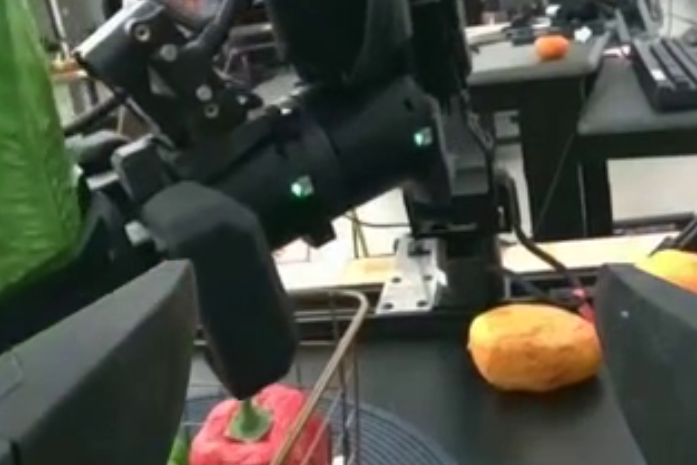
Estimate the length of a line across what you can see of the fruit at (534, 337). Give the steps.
True size ≈ 6.1 cm
Opposite edges: (534, 303), (534, 390)
Size in the image = 390 - 303 = 87 px
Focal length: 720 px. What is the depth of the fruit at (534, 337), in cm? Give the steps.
Depth = focal length · true size / size in the image = 720 · 6.1 / 87 = 50.5 cm
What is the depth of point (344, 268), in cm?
73.1
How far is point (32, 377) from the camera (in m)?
0.069
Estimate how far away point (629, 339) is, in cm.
9.6
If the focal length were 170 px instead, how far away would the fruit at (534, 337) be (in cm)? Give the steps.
Depth = focal length · true size / size in the image = 170 · 6.1 / 87 = 11.9 cm
